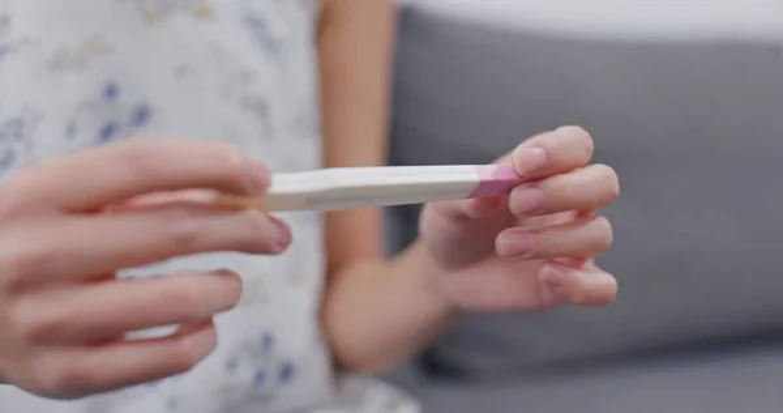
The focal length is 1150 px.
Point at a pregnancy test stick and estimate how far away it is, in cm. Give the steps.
Pixel: (379, 186)
Endpoints: (217, 201), (520, 178)
Apparent size = sqrt((520 - 217)**2 + (201 - 178)**2) = 304 px
Physical size ~ 11.5 cm
Distance from the camera = focal length * physical size / apparent size = 1150 * 11.5 / 304 = 43.5 cm
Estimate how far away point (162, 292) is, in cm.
43.0
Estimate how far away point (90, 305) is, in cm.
42.2
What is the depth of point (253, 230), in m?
0.441
